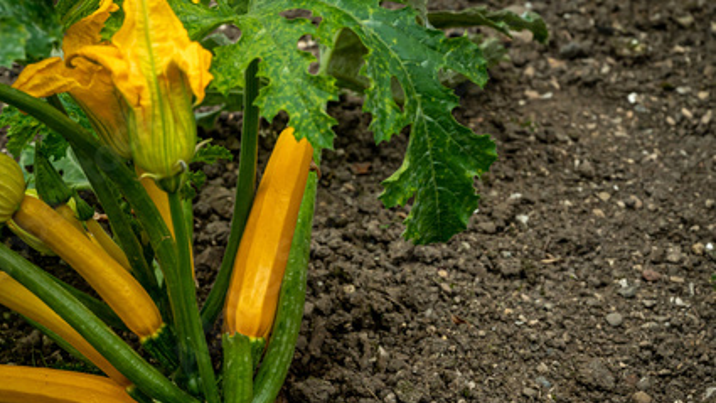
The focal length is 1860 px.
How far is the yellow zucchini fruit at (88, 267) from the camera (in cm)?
138.5
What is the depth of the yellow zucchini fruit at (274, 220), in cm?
141.2
